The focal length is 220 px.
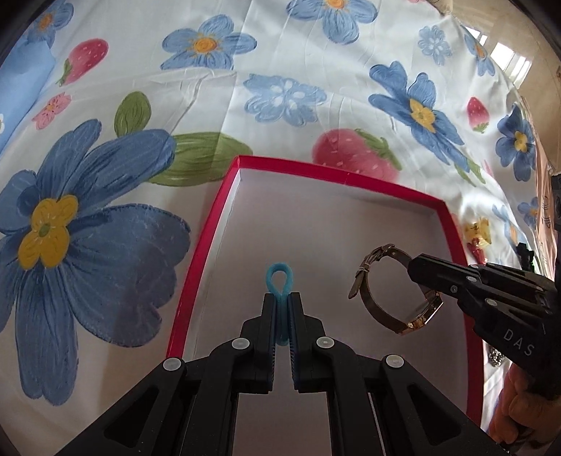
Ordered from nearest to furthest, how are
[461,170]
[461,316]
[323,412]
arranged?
[323,412], [461,316], [461,170]

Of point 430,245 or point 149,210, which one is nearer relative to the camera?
point 149,210

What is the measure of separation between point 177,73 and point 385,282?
339 millimetres

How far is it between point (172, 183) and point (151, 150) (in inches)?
2.03

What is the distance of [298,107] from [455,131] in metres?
0.43

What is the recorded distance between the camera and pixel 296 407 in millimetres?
101

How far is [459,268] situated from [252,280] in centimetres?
13.7

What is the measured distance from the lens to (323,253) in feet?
0.54

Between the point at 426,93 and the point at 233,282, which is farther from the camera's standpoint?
the point at 426,93

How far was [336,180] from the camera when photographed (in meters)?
0.19

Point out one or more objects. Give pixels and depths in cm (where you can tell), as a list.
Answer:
- light blue hair tie [279,279]
- shallow red-rimmed box [220,219]: 15.7 cm

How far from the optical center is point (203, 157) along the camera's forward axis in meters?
0.19

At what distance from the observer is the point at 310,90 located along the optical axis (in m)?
0.27

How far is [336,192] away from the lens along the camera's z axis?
19.7 centimetres

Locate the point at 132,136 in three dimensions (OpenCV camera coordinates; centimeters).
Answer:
(-15.3, -9.9, 18.2)

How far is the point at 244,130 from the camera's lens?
23.2 cm

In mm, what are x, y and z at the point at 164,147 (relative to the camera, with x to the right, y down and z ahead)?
(-110, -78, 183)

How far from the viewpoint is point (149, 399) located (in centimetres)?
4.5
